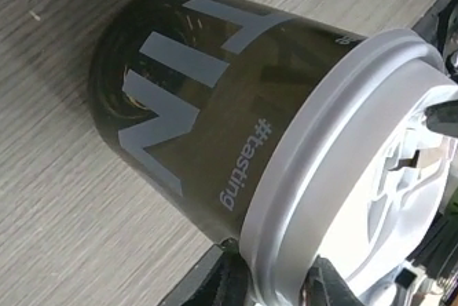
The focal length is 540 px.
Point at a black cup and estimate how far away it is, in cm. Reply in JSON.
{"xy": [202, 72], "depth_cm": 14.3}
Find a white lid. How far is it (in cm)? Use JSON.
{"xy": [328, 182], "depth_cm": 12.0}
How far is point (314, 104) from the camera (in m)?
0.120
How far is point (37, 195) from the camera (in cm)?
18.5
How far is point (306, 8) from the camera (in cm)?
26.2
